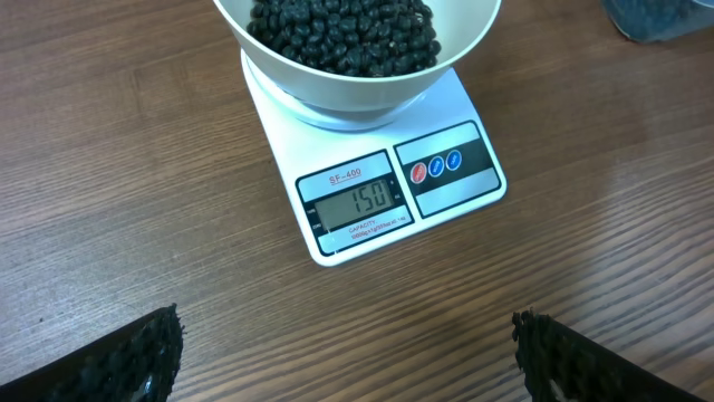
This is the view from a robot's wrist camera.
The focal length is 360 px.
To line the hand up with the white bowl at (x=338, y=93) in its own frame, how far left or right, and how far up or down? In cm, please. It's 1 centimetre to the left and 4 centimetres up in the gripper's frame.
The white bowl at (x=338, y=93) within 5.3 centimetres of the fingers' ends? no
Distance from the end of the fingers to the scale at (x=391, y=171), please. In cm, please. I'd put it at 17 centimetres.
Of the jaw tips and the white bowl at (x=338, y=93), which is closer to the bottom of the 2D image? The jaw tips are nearer the bottom of the 2D image than the white bowl at (x=338, y=93).
